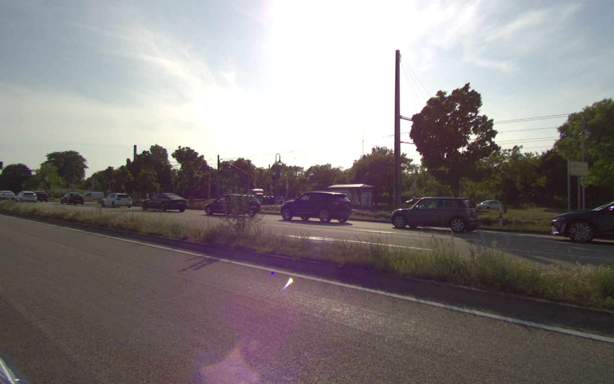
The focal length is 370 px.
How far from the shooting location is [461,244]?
1012cm

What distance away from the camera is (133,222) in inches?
464

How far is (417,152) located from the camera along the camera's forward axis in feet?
63.9

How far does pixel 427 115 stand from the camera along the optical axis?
1941 cm

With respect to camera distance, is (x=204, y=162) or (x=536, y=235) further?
(x=204, y=162)

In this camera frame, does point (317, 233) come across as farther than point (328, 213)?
No

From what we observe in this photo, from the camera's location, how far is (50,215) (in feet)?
54.8

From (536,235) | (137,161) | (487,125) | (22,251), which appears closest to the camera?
(22,251)

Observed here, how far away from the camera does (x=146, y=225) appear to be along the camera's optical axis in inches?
452

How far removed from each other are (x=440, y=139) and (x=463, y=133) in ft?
6.05

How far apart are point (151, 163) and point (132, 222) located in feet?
142

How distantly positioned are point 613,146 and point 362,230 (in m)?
24.1

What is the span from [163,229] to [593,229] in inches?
518

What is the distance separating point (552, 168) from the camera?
181 feet

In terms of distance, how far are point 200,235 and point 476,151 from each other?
14.1 m

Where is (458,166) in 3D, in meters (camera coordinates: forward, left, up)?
(18.59, -7.53, 1.26)

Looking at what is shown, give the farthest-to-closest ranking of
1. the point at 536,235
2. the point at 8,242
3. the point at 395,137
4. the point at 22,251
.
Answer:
the point at 395,137 > the point at 536,235 > the point at 8,242 > the point at 22,251

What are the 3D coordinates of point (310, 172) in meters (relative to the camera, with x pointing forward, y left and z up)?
(78.60, -0.63, 4.12)

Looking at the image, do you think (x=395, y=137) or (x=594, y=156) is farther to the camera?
(x=594, y=156)

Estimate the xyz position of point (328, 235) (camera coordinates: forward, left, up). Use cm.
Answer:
(1194, -67, -135)

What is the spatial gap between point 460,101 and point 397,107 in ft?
25.3

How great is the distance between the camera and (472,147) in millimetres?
19757

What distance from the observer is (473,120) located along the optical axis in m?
18.0
